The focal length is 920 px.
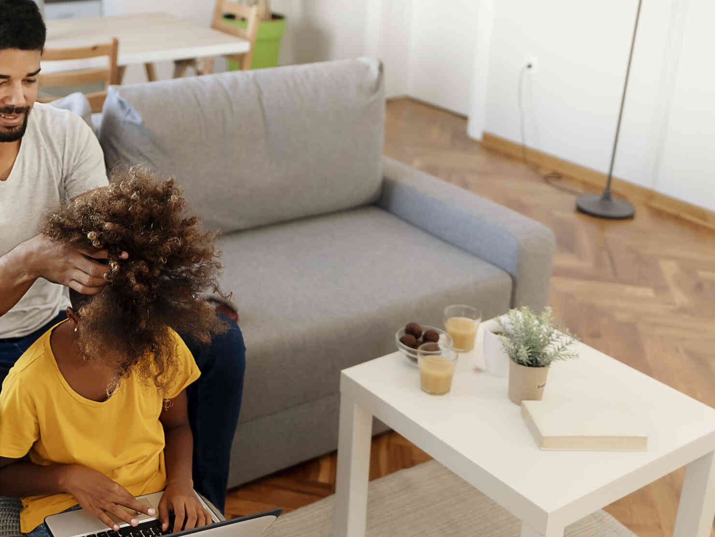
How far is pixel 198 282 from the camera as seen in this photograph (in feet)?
4.51

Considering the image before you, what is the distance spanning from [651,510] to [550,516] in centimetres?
81

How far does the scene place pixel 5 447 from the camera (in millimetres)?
1466

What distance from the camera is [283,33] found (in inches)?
227

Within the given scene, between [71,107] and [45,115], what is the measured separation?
420mm

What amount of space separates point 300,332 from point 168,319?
30.4 inches

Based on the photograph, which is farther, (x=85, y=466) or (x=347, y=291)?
(x=347, y=291)

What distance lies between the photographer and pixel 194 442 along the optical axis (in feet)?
5.88

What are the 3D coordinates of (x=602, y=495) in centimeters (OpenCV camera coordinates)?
(41, 38, 158)

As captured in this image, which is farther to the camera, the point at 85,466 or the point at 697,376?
the point at 697,376

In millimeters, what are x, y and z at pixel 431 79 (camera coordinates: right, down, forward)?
(437, -1125, 5583)

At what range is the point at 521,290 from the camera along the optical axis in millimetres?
2504

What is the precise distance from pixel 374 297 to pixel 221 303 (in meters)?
0.45

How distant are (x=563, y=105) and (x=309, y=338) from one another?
280 cm

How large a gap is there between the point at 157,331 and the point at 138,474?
31cm

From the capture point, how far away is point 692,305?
325 centimetres

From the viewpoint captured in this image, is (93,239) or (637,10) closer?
(93,239)

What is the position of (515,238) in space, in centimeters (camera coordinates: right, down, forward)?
(41, -8, 246)

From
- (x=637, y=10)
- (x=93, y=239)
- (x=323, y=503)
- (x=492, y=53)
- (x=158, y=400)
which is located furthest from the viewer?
(x=492, y=53)

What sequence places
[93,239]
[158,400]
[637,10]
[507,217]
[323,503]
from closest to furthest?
[93,239] → [158,400] → [323,503] → [507,217] → [637,10]

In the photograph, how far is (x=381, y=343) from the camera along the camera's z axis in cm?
224

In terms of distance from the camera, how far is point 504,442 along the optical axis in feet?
5.48

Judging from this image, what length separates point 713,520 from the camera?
7.08 feet
